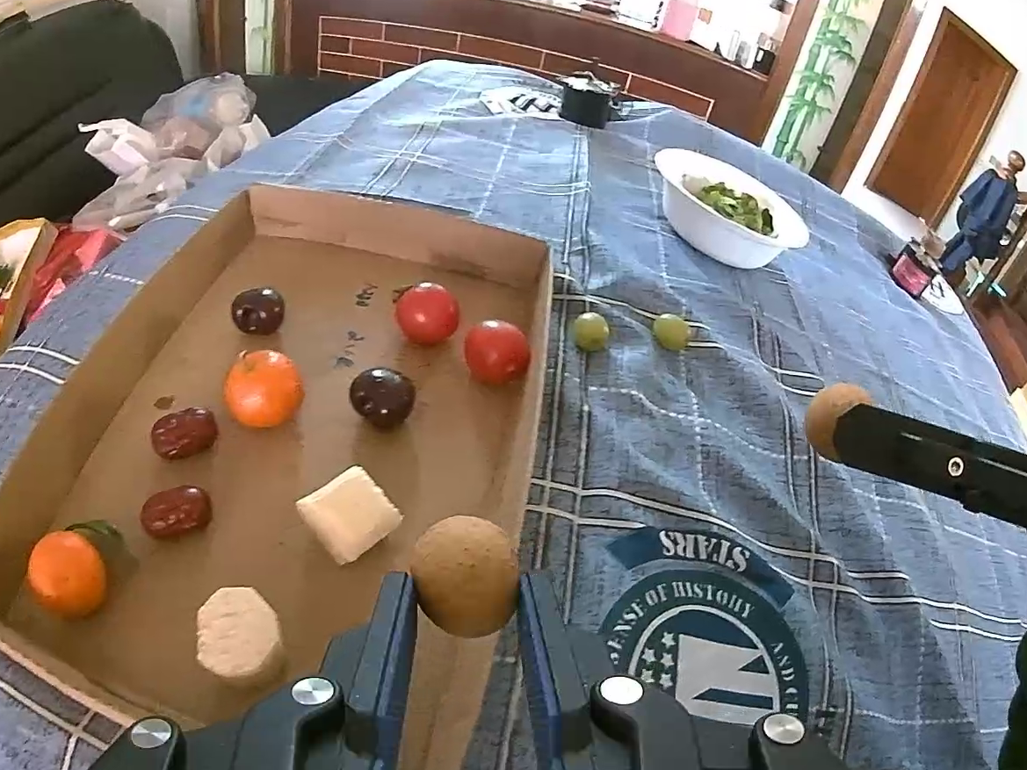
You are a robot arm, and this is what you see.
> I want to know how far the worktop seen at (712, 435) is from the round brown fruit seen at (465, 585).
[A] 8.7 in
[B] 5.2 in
A
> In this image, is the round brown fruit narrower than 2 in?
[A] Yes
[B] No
A
